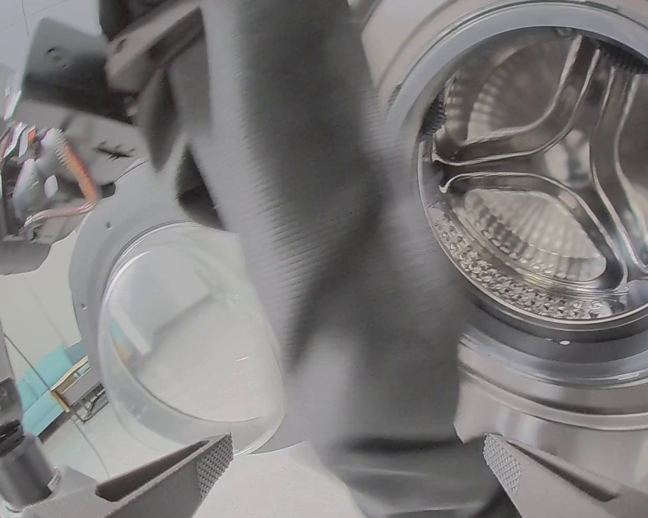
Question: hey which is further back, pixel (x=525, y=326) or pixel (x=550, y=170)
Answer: Between pixel (x=525, y=326) and pixel (x=550, y=170), the greater distance from the camera belongs to pixel (x=550, y=170).

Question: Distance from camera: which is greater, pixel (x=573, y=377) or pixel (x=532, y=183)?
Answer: Measured from the camera, the farther of pixel (x=573, y=377) and pixel (x=532, y=183) is pixel (x=532, y=183).

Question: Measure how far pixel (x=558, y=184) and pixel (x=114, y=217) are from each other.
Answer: Taking depth into account, pixel (x=558, y=184) and pixel (x=114, y=217) are 63.6 centimeters apart.

